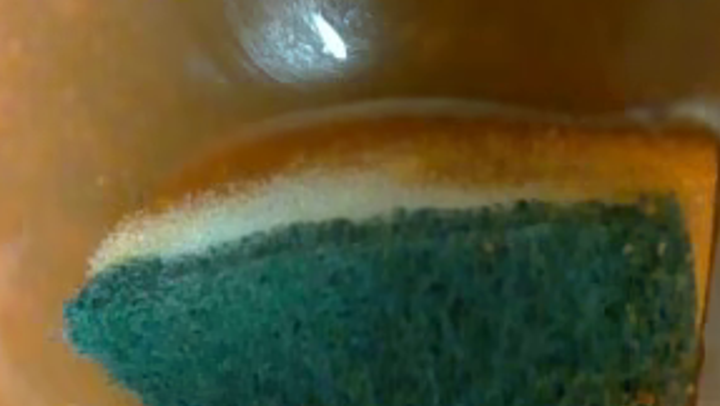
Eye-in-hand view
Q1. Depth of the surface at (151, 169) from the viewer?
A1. Approximately 3.2 inches.

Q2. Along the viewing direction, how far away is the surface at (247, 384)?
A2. Roughly 2.7 inches from the viewpoint.

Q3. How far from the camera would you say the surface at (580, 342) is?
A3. 2.5 inches or so.

